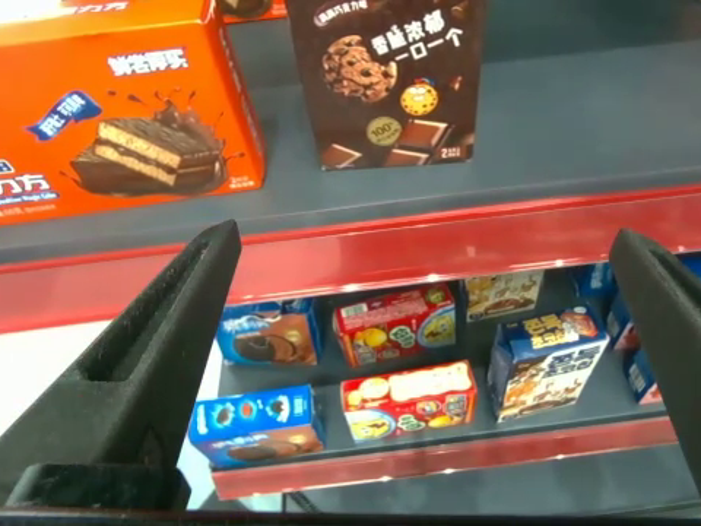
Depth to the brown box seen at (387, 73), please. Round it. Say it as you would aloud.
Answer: Twenty-one centimetres.
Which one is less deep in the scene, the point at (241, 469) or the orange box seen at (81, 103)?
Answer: The orange box seen at (81, 103).
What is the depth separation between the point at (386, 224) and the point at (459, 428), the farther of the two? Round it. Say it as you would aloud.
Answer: Twenty-eight centimetres.
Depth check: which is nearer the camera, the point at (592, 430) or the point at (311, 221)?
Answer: The point at (311, 221).
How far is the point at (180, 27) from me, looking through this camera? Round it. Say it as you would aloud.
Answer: Nineteen centimetres.
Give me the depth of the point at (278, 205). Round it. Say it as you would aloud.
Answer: Twenty-five centimetres.
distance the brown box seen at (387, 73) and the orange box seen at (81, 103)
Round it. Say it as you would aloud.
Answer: Thirteen centimetres.
